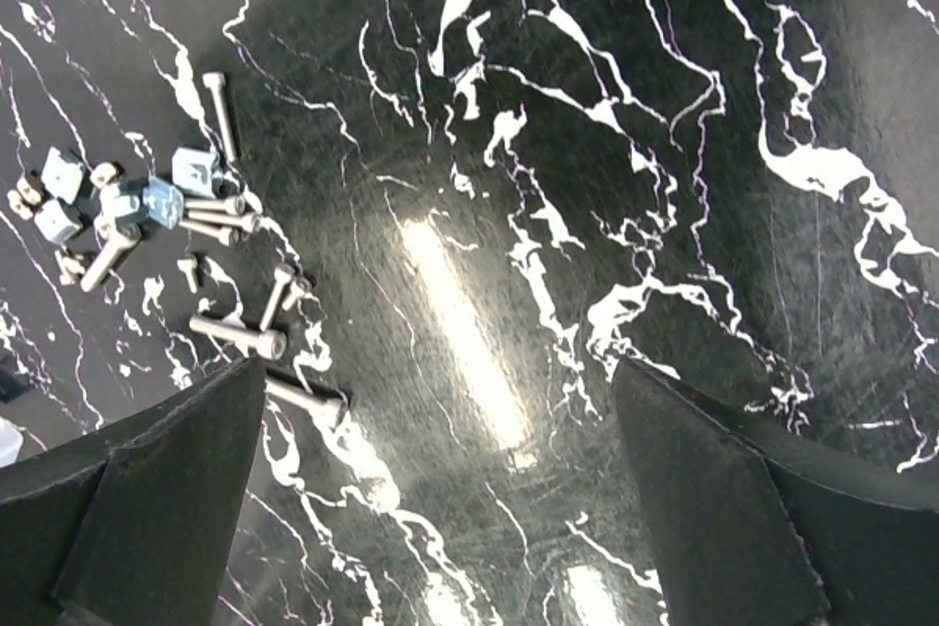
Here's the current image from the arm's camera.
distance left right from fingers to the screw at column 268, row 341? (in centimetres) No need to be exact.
left: 8 cm
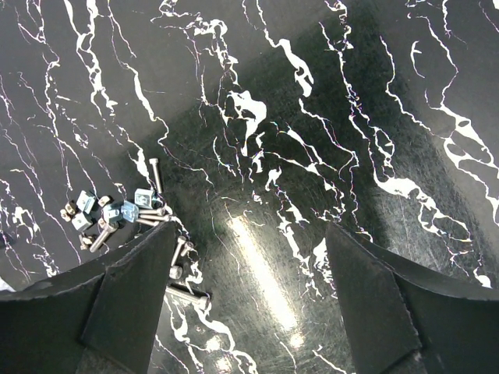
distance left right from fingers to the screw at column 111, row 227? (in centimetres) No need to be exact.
left: 15 cm
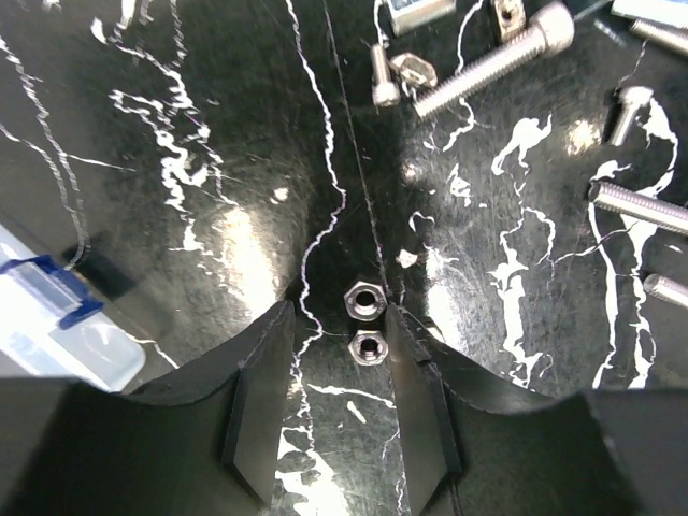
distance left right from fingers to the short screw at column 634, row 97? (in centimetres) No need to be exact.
right: 9 cm
